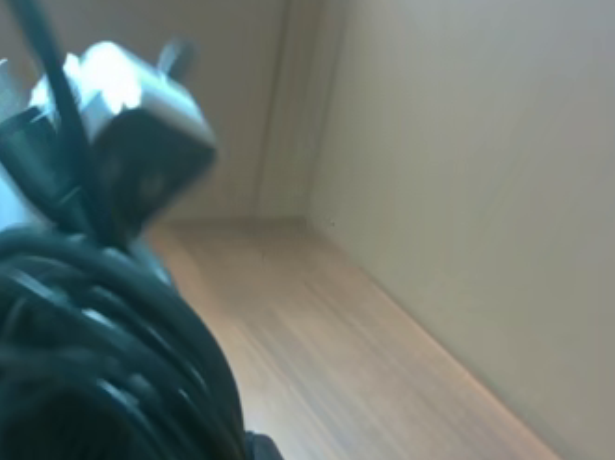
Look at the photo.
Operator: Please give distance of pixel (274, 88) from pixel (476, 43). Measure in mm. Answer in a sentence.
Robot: The segment joining pixel (274, 88) and pixel (476, 43) has a length of 368 mm.
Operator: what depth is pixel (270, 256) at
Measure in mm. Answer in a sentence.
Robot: Pixel (270, 256) sits 1029 mm from the camera.
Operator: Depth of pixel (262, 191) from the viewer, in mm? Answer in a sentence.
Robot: The range from the camera to pixel (262, 191) is 1127 mm.
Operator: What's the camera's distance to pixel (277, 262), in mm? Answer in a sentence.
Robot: Pixel (277, 262) is at a depth of 1020 mm.
